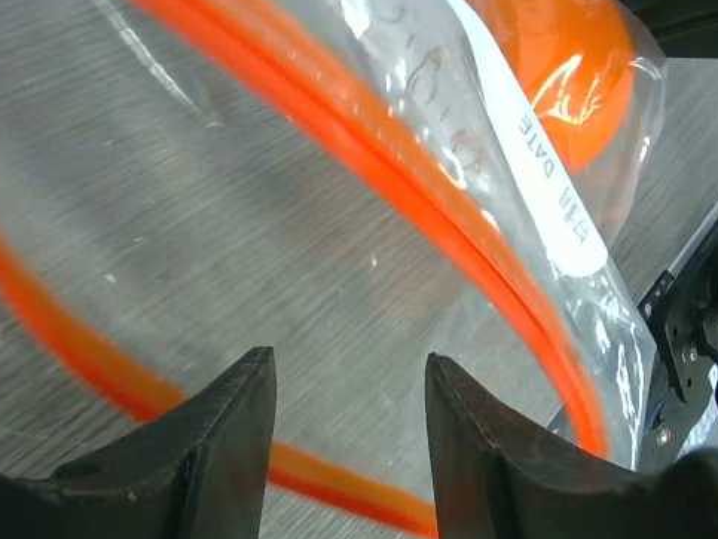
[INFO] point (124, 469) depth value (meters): 0.072
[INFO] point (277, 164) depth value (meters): 0.194
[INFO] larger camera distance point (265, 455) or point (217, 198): point (217, 198)
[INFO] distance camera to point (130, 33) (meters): 0.165
